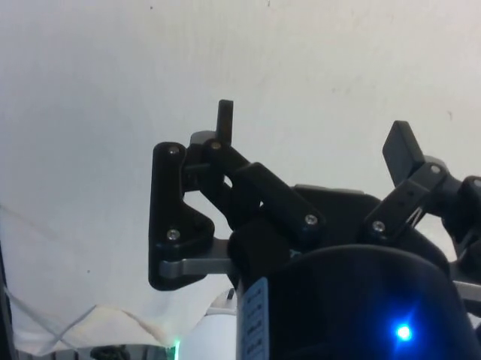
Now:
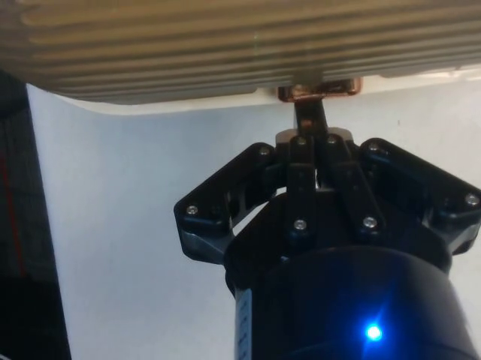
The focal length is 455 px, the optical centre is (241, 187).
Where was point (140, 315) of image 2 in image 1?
[66, 131]
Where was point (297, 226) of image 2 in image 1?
moved
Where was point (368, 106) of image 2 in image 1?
out of view
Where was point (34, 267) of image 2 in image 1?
out of view
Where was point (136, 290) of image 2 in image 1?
[62, 106]
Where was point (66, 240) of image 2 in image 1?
out of view
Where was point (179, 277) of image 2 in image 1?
[106, 94]
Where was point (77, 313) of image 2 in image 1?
out of view
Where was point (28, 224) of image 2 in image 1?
out of view
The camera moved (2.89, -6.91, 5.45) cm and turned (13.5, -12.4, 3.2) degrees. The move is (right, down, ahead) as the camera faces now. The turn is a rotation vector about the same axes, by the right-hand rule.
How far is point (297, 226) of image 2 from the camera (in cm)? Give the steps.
Same point in image 1: it moved, so can't triangulate
Depth by eye ≈ 13.6 cm
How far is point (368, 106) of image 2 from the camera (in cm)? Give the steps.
Same point in image 1: out of view, so can't triangulate
Depth by eye ≈ 38.6 cm
